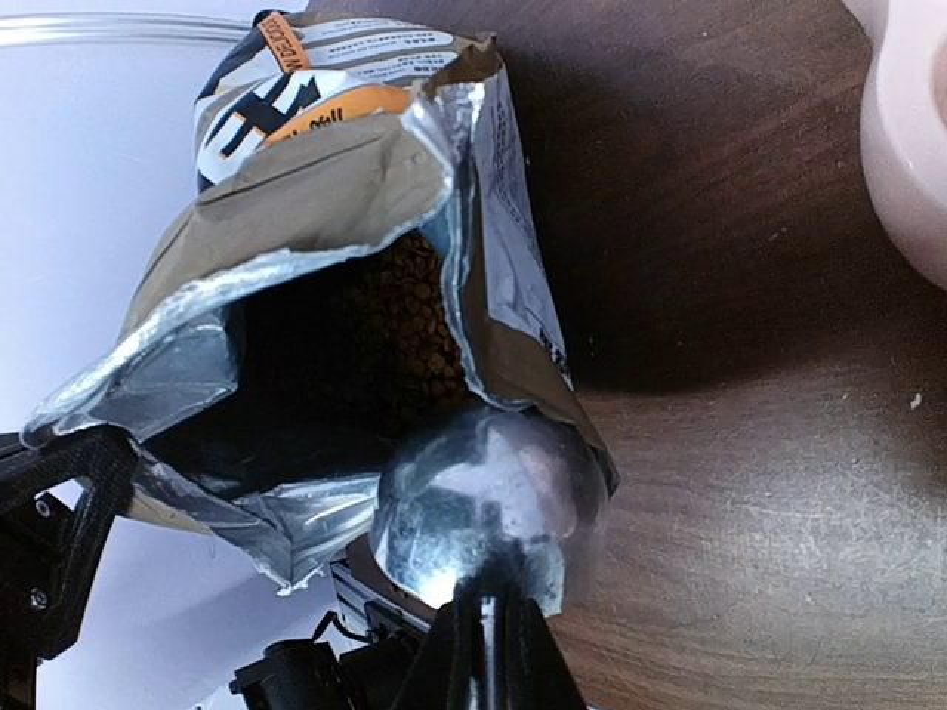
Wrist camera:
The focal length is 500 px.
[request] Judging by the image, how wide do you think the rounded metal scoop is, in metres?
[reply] The width across the rounded metal scoop works out to 0.050 meters.
